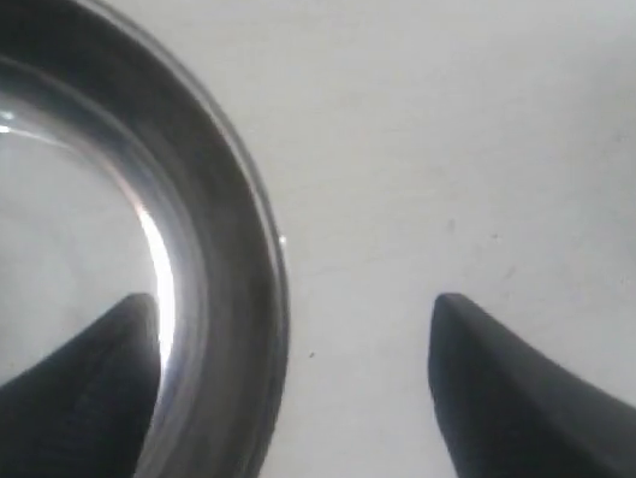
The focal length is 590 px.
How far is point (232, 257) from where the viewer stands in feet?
0.47

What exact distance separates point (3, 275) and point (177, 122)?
0.251 ft

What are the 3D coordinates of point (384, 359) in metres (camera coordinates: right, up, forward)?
(0.022, -0.040, 0.199)

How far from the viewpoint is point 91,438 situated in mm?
81

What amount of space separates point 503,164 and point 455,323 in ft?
0.45

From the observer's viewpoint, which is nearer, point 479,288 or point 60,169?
point 60,169

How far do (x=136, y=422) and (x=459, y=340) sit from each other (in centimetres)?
5.4

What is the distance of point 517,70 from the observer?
22.7 centimetres

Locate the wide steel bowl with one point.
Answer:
(213,255)

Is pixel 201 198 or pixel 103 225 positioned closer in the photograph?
pixel 201 198

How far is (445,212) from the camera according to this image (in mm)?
211

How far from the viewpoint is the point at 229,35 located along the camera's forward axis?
0.20 metres

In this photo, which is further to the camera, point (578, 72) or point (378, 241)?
point (578, 72)

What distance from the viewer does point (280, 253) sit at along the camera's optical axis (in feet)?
0.64

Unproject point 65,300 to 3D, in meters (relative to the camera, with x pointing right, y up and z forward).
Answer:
(-0.074, -0.018, 0.174)

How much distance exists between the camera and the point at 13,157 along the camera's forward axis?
0.565 feet

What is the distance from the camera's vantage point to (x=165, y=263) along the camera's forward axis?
0.18 m

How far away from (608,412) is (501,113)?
17.0 cm
